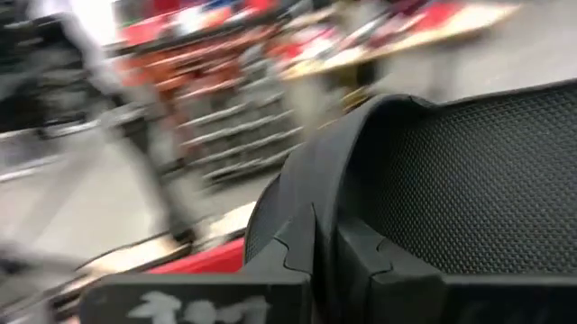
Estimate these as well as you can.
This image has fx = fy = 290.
depth reading for the surface at x=241, y=53: 2.049m
the surface at x=261, y=44 distance to camera: 2.030m
viewer distance to the surface at x=7, y=60: 0.314m
the surface at x=270, y=65 distance from viewpoint: 2.098m
the surface at x=156, y=264 depth (from camera): 0.689m
